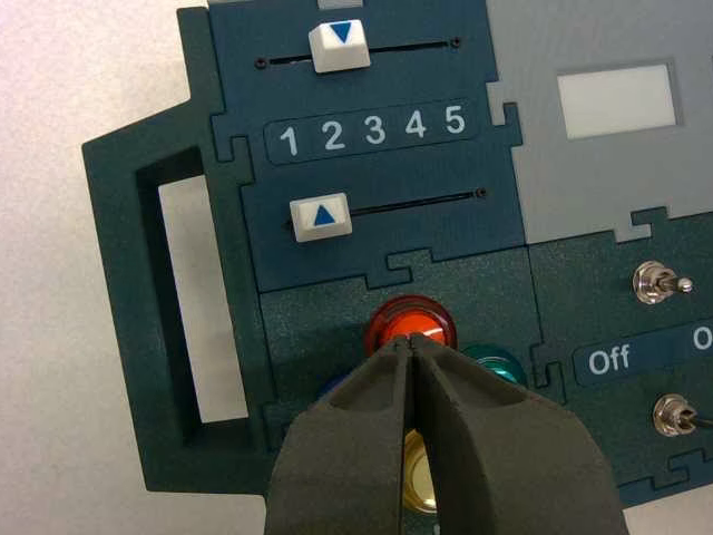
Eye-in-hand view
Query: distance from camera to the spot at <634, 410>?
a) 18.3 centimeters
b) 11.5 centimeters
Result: a
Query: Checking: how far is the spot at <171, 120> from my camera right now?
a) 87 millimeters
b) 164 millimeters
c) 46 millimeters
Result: b
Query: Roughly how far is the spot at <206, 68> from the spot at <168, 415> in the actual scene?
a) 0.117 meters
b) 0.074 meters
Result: a
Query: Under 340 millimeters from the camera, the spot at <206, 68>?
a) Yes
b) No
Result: a
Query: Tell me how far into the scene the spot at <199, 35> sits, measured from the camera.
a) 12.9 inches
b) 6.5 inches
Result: b
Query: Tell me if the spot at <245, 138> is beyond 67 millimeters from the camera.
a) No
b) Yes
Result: b
